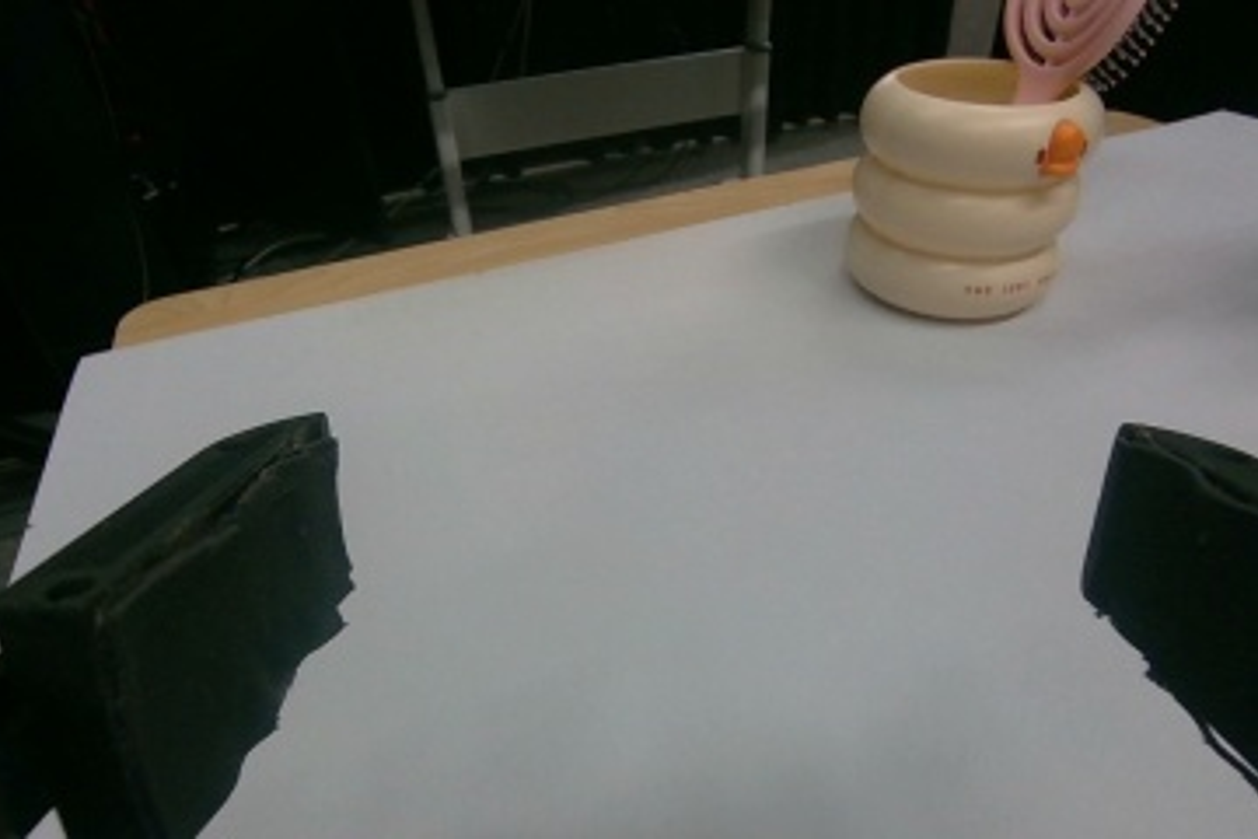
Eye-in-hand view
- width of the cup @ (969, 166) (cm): 9.2
